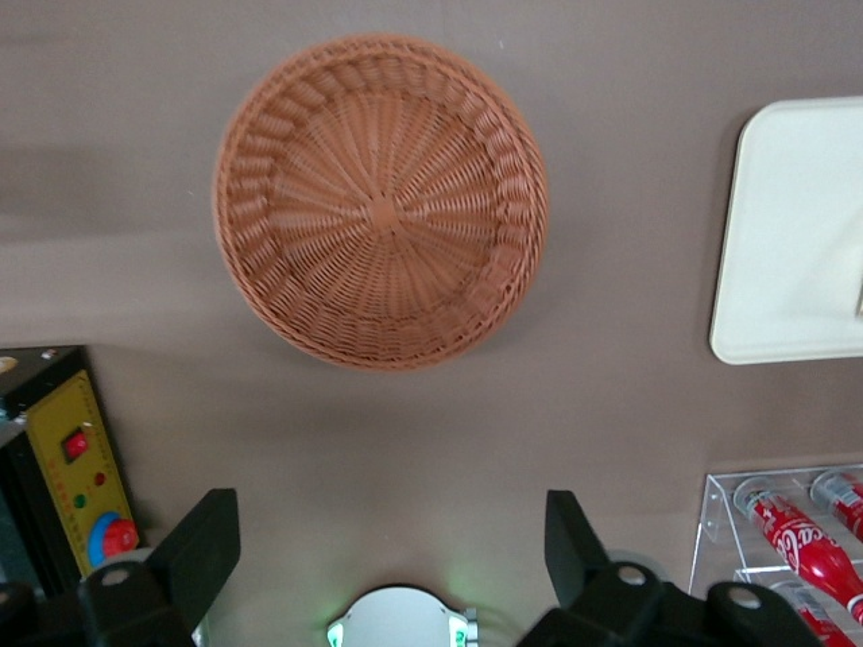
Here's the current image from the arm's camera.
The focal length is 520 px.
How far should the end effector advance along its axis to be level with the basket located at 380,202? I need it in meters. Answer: 0.366 m
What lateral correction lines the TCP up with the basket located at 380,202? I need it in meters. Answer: left by 0.038 m
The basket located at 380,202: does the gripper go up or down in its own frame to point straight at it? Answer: up
